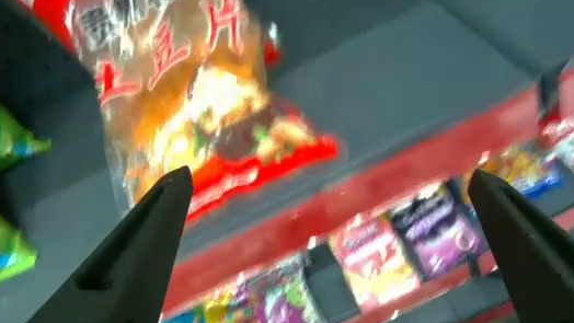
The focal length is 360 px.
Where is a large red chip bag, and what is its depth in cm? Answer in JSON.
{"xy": [169, 46], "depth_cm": 27.1}
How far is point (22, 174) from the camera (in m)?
0.392
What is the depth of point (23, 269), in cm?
32.6
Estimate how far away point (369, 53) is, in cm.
33.4
